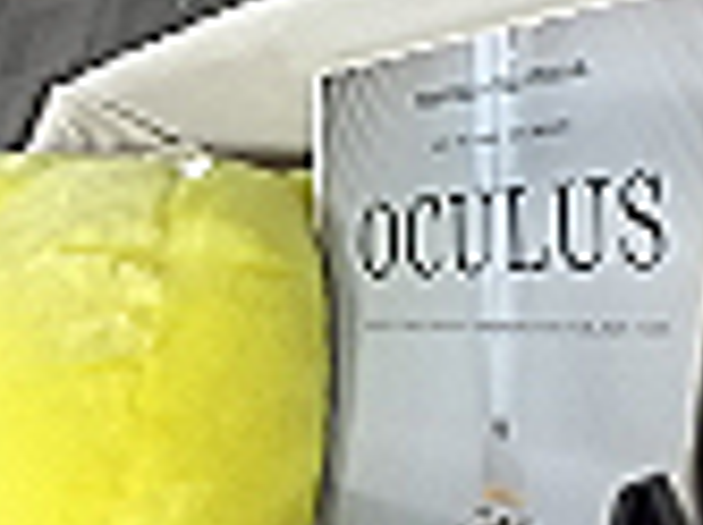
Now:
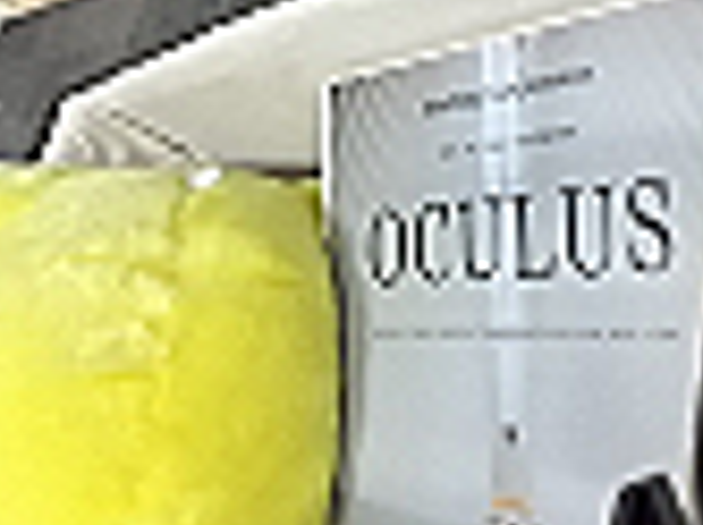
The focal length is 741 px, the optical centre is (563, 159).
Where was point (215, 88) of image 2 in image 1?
moved
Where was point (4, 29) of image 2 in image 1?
out of view
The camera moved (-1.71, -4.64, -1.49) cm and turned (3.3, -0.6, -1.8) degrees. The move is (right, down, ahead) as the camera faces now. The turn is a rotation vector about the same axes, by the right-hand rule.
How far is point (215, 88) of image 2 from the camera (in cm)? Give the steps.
In image 1: it moved, so can't triangulate
Estimated depth ≈ 33.6 cm
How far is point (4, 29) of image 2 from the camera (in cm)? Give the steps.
In image 1: out of view, so can't triangulate
Estimated depth ≈ 257.7 cm
